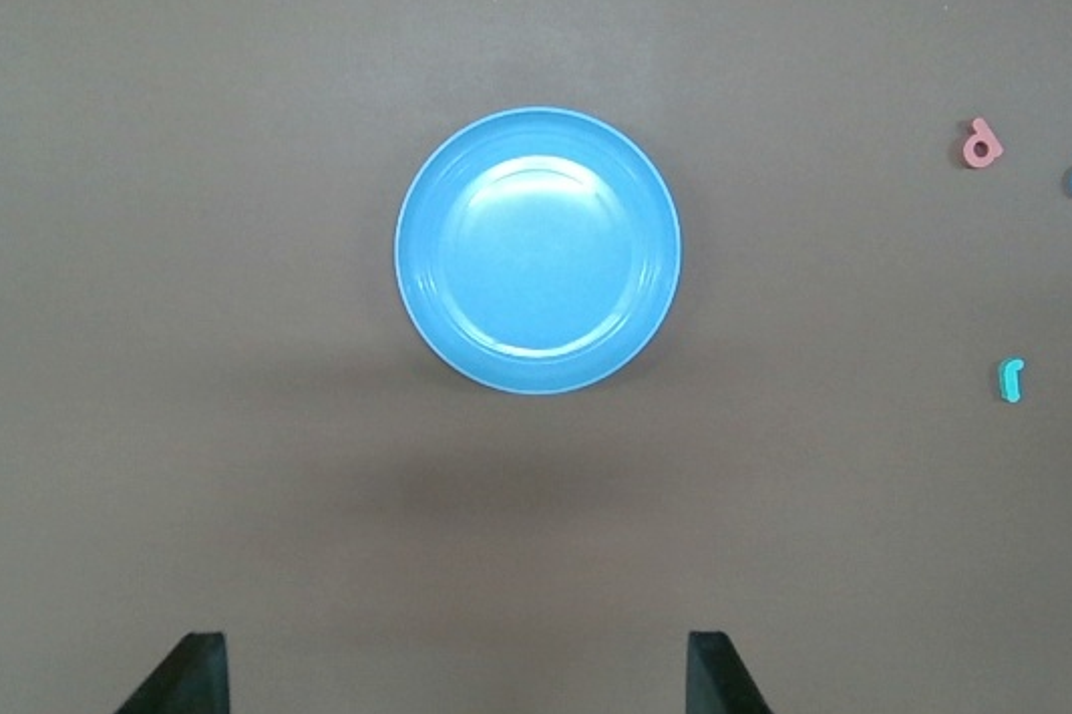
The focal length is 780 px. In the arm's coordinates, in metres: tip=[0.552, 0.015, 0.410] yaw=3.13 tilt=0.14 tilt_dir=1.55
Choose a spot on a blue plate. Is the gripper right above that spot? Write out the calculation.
Blue plate: at (536, 234)
Going straight down, the gripper lands at: (494, 314)
Offset right in the picture ~ 0.030 m
Offset up in the picture ~ 0.055 m
Picture right, in the arm's axes = (cos(yaw), sin(yaw)) = (cos(3.13), sin(3.13)) = (-1.000, 0.012)
Picture up, in the arm's axes = (-sin(yaw), cos(yaw)) = (-0.012, -1.000)
Move = offset right * picture right + offset up * picture up = 0.030 * (-1.000, 0.012) + 0.055 * (-0.012, -1.000) = (-0.031, -0.055) m
Target = tip + move = (0.552, 0.015) + (-0.031, -0.055) = (0.521, -0.040) m
Length of the move = sqrt((-0.031)**2 + (-0.055)**2) = 0.063 m
Lined up (within 0.02 m)? 0.063 >= 0.02, so no
